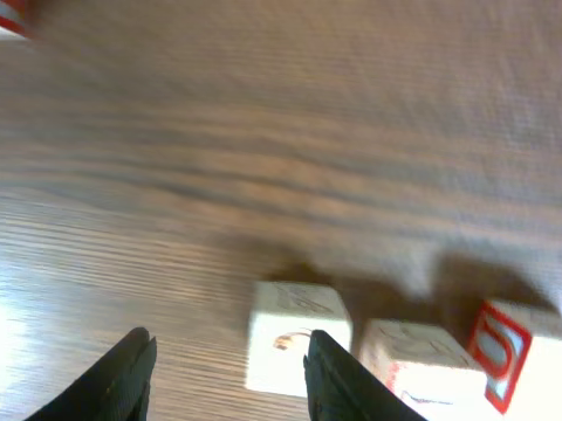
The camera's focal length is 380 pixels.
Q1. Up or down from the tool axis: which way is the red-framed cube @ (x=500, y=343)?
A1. down

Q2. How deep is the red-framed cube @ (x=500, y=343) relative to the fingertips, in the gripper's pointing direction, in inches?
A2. 1.1 in

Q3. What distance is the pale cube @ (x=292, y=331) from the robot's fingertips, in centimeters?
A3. 3.7 cm

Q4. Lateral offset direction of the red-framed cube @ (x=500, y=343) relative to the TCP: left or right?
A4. right

